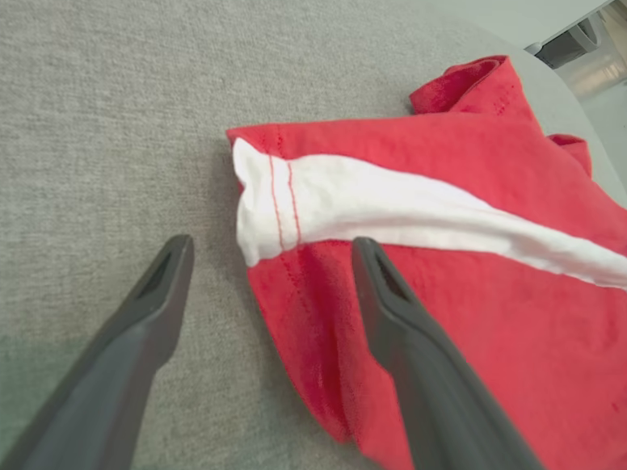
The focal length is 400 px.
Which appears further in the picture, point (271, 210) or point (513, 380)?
point (513, 380)

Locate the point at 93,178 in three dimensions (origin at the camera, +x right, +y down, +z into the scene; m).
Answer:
(-0.064, -0.017, 0.108)

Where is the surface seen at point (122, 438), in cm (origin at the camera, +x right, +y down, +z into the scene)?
(-3.2, 3.5, 6.4)

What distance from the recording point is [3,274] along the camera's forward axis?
0.087 metres

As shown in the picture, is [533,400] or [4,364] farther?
[533,400]

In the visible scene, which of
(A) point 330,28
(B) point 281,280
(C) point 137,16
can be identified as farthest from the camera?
(A) point 330,28

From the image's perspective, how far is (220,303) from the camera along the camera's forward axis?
121mm

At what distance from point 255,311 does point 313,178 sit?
1.84 inches

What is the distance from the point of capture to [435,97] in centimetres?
21.5

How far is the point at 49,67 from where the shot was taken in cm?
11.0

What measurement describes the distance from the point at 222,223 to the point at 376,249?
5.6 cm

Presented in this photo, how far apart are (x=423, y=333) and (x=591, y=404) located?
5.90 inches

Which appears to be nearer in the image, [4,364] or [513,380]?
[4,364]

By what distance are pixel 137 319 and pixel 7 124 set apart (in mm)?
73

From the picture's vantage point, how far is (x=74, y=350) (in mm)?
92

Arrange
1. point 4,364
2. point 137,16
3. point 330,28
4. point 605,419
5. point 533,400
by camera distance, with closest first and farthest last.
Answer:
point 4,364 → point 137,16 → point 533,400 → point 605,419 → point 330,28

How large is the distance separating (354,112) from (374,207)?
91 millimetres

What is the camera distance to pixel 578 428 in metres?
0.171

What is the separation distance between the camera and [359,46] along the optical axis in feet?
0.738

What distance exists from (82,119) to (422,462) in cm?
12.2

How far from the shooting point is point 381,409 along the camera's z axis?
0.115 metres

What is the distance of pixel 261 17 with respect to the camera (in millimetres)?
182

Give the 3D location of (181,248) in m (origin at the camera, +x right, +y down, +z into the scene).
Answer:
(-0.032, 0.003, 0.093)
